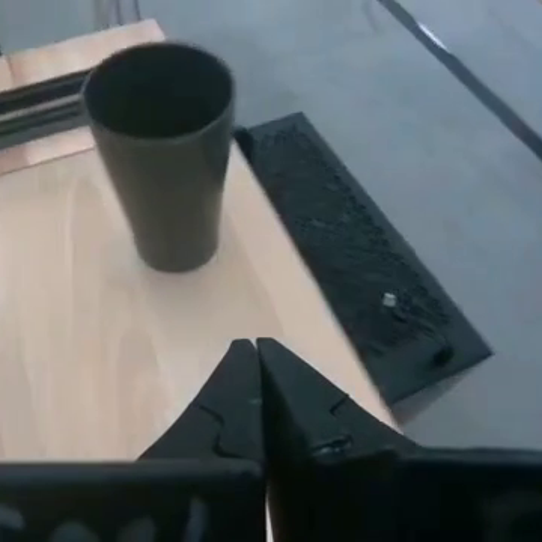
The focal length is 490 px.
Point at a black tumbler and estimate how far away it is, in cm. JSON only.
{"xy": [160, 89], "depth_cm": 27.6}
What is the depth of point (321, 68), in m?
1.995
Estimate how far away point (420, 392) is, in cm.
73.2
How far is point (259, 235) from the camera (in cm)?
35.5
